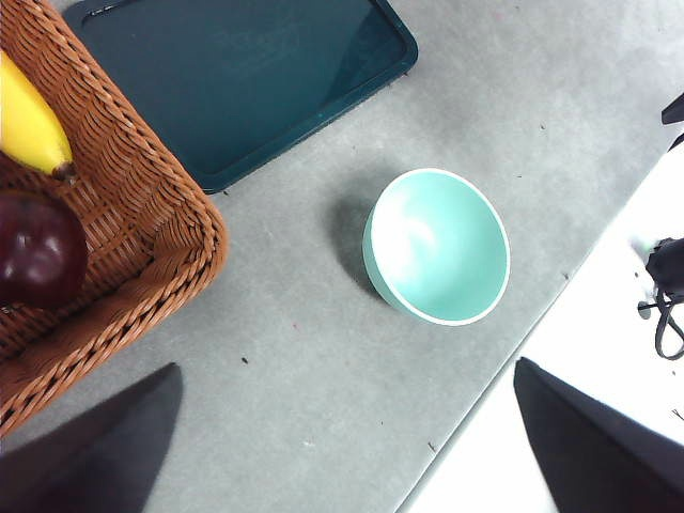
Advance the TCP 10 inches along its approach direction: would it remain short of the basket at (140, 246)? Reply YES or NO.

NO

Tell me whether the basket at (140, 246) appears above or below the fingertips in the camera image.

above

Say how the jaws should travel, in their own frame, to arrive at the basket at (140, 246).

5.4 inches left; 1.3 inches down; 7.7 inches forward

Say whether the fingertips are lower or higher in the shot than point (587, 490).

higher

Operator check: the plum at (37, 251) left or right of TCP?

left

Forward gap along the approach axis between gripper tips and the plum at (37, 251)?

approx. 4.9 inches

